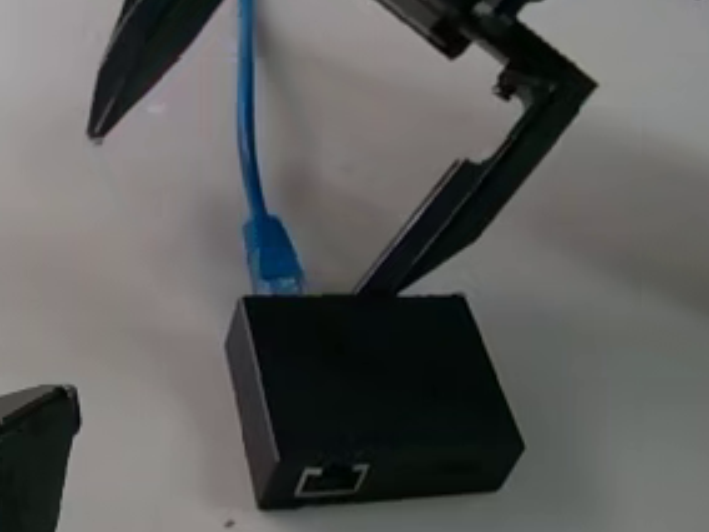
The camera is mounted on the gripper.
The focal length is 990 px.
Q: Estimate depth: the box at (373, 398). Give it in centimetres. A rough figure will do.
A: ~21 centimetres
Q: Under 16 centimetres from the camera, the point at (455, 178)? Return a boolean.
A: false
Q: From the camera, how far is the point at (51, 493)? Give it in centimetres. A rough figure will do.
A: ~9 centimetres
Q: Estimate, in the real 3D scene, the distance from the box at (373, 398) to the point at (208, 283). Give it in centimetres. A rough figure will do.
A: ~6 centimetres
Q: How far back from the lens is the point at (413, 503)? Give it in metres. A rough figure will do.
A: ~0.21 metres
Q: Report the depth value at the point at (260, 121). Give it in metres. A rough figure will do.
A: ~0.29 metres
